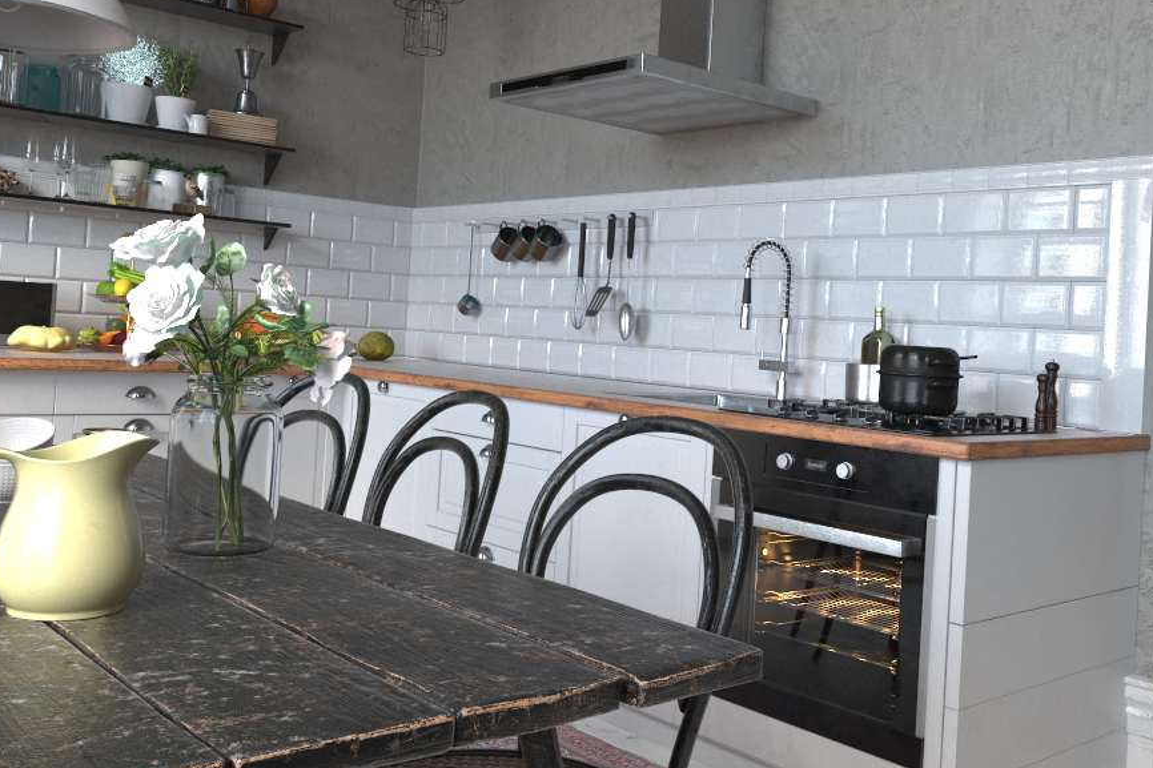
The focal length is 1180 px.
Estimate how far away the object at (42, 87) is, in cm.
415.0
